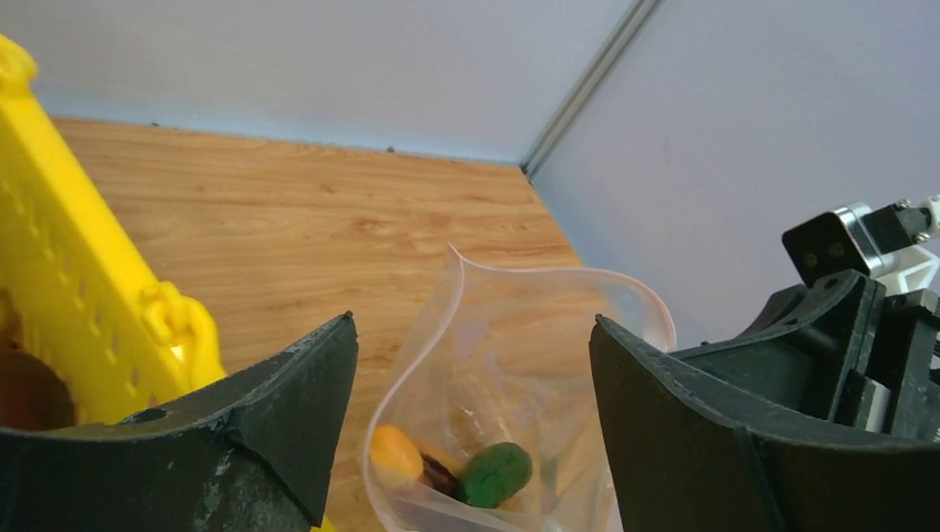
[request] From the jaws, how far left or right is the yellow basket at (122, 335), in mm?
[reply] 143mm to the left
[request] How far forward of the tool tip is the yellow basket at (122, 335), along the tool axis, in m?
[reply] 0.020m
